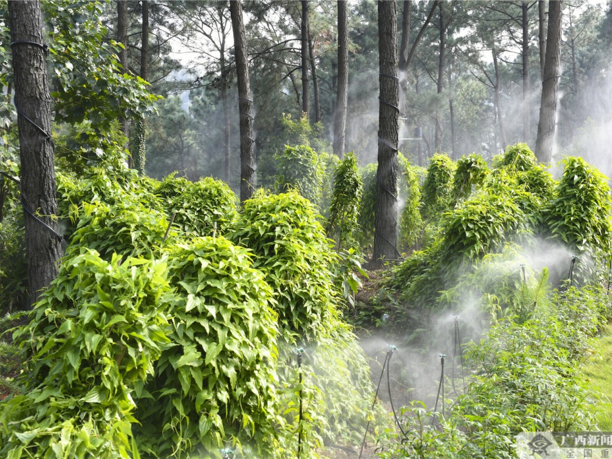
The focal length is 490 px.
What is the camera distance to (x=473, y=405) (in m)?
2.52

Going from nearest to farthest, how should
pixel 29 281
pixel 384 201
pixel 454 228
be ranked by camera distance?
pixel 29 281 → pixel 454 228 → pixel 384 201

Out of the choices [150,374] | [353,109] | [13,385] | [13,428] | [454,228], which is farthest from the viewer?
[353,109]

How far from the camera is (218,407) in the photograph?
2097mm

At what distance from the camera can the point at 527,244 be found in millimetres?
4712

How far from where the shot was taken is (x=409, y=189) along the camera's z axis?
27.6 ft

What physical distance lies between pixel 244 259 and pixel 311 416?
96 cm

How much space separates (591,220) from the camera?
183 inches

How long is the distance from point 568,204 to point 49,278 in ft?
15.4

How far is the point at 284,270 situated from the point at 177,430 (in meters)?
1.28

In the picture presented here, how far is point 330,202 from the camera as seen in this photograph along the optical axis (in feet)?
25.5

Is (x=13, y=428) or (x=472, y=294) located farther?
(x=472, y=294)

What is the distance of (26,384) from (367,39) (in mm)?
26007

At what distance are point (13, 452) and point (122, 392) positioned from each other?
372 millimetres

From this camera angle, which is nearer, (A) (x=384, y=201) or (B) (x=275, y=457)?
(B) (x=275, y=457)

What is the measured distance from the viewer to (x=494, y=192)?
5.08 metres

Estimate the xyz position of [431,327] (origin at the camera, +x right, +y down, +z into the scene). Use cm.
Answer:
(121, 95, 468)

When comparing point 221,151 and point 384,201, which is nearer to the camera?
point 384,201

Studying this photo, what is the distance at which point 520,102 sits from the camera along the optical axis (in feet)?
115

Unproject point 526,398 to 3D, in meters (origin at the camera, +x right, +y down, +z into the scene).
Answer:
(1.22, 0.93, 2.65)

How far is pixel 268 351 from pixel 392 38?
18.7 feet

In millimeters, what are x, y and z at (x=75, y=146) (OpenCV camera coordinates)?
(-2464, -896, 5311)

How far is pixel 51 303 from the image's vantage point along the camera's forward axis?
2.25 m
